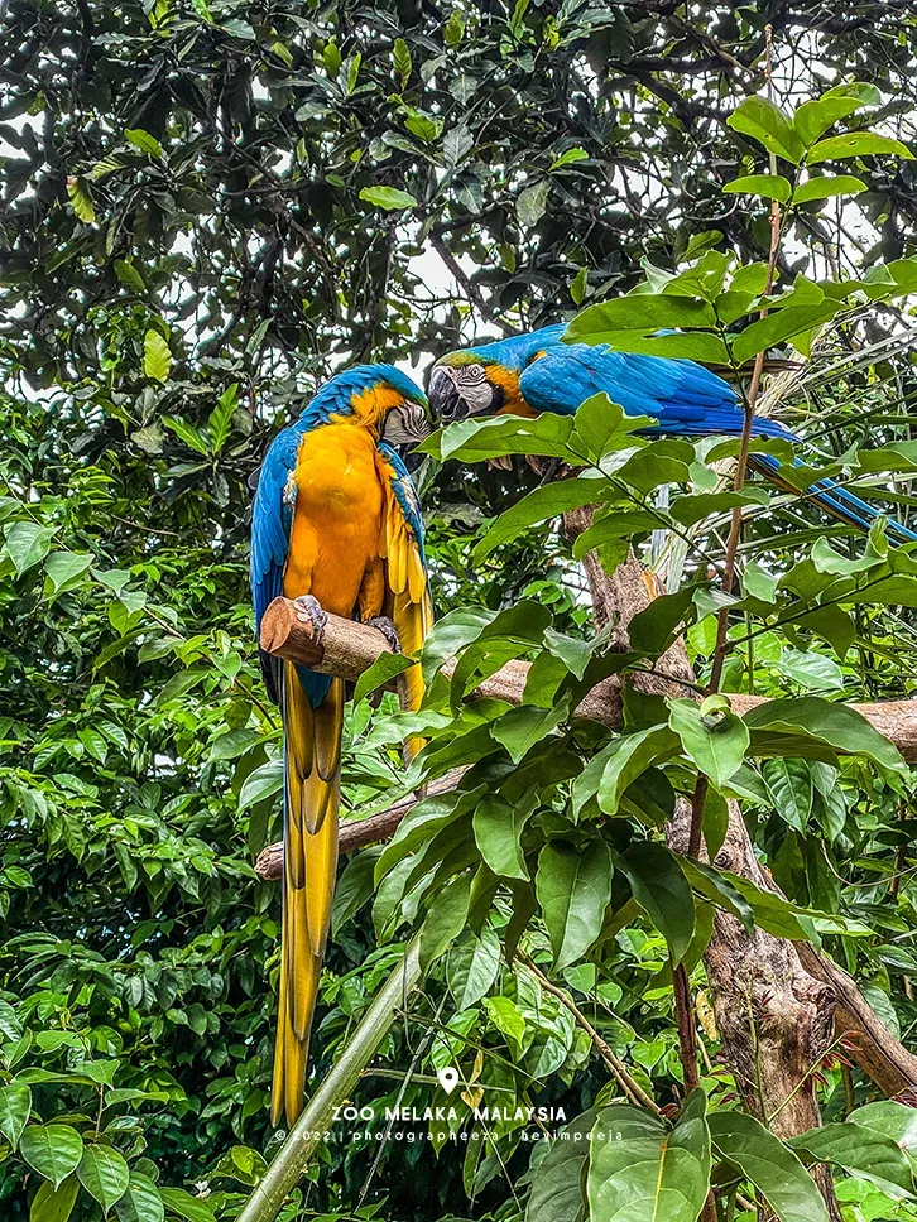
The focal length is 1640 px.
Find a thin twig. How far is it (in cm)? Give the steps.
Position in the image: (595, 1038)
Opposite edges: (521, 951), (657, 1115)
Span in the image = sqrt((657 - 521)^2 + (1115 - 951)^2) = 213 px
Real span ≈ 19.3 cm
Depth = focal length * real span / span in the image = 1640 * 19.3 / 213 = 148.6 cm
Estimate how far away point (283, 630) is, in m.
1.791
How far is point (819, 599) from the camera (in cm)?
131.0
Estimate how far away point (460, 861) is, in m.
1.399
